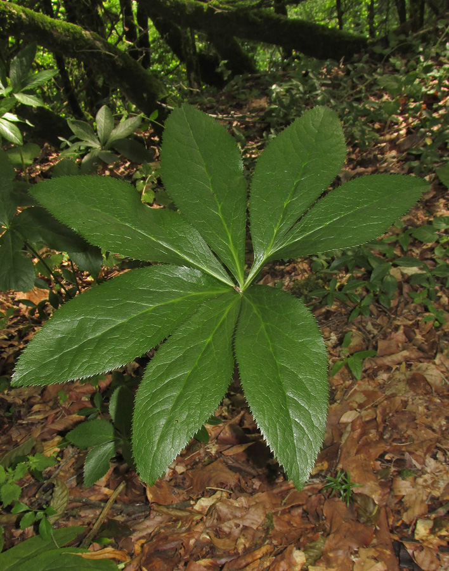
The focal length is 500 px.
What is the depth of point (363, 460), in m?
0.45
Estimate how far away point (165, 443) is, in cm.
25.3
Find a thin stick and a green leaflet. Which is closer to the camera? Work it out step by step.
Thin stick: pixel (102, 516), depth ≈ 43.7 cm
Green leaflet: pixel (113, 323), depth ≈ 27.5 cm
Comparison: 27.5 < 43.7
Closer: green leaflet
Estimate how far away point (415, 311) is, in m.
0.56
